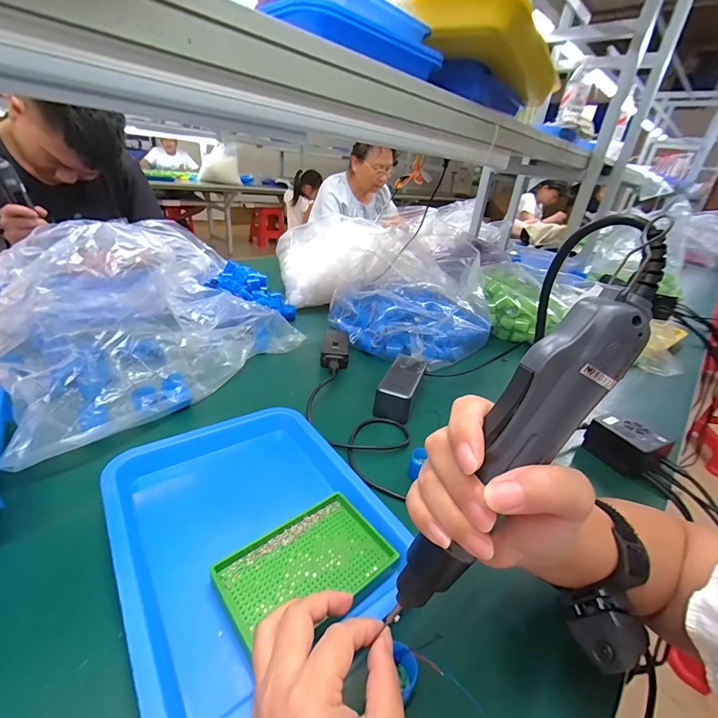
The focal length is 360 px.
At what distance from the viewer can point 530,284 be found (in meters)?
1.015

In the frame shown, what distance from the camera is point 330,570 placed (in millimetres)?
316

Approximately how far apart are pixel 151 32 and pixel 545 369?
379mm

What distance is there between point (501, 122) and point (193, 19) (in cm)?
59.2

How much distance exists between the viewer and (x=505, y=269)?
992mm

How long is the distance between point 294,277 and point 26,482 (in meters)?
0.668

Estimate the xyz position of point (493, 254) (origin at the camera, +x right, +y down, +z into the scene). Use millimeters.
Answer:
(435, -338, 1176)

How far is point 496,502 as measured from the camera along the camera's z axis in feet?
0.564

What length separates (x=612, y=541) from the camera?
25.5 cm

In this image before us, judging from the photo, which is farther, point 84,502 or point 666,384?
point 666,384

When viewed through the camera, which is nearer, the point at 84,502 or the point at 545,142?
the point at 84,502

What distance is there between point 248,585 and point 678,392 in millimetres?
940

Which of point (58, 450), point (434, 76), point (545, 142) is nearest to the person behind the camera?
point (58, 450)

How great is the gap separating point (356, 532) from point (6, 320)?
51.8cm

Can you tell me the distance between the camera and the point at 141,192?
104.5cm

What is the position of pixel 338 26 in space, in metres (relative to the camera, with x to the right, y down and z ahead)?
(-0.024, -0.394, 0.430)

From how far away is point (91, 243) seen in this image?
1.840 feet

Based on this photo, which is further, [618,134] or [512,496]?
[618,134]

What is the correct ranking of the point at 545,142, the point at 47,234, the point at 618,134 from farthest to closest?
the point at 618,134
the point at 545,142
the point at 47,234

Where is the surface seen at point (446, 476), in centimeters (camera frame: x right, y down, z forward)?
(4.7, 6.2, 19.2)

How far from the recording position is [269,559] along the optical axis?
31.9 centimetres

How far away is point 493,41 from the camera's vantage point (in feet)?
1.823

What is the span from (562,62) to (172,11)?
208.9 cm
